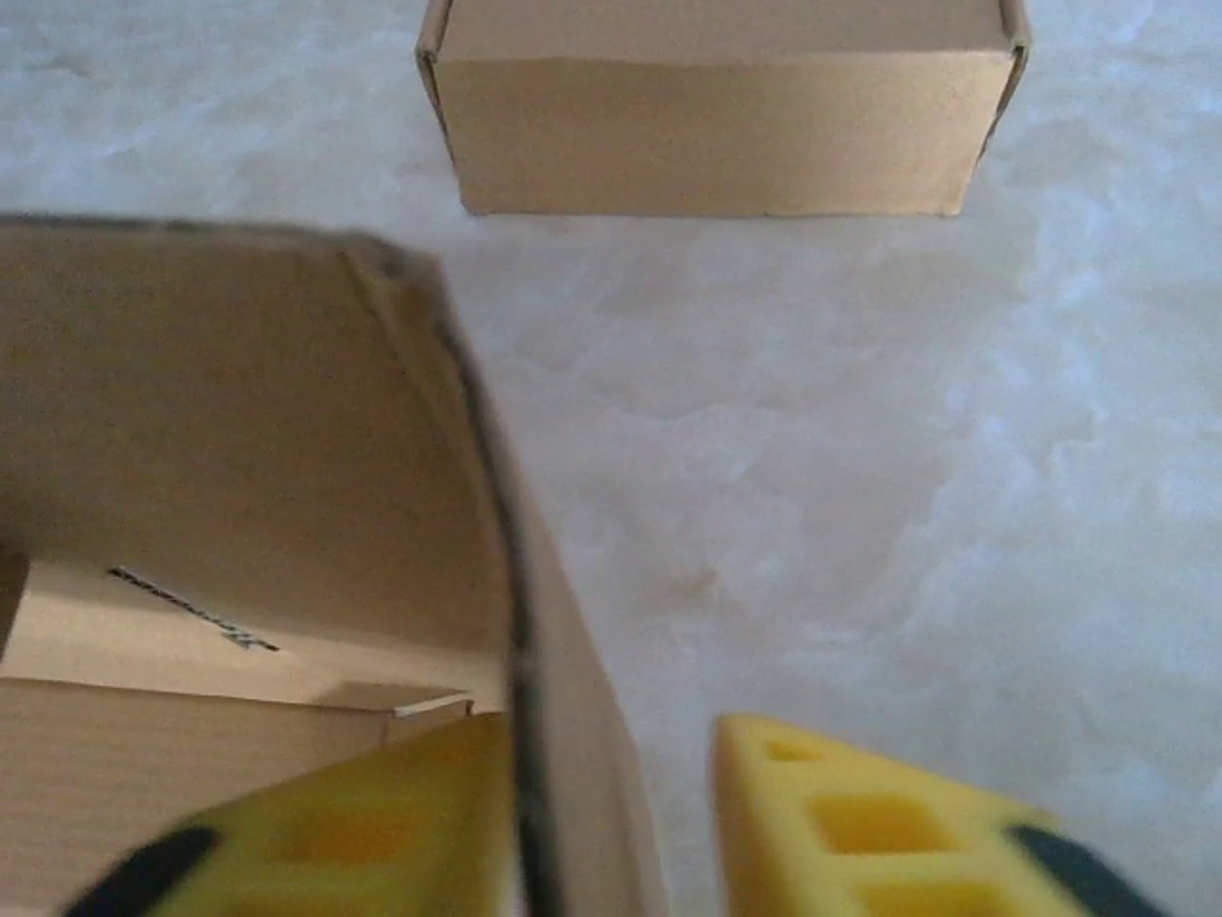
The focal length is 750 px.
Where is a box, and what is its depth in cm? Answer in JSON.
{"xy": [579, 106], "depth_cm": 19.9}
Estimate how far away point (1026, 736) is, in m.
0.159
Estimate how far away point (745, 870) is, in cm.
7.5
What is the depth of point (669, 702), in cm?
16.8
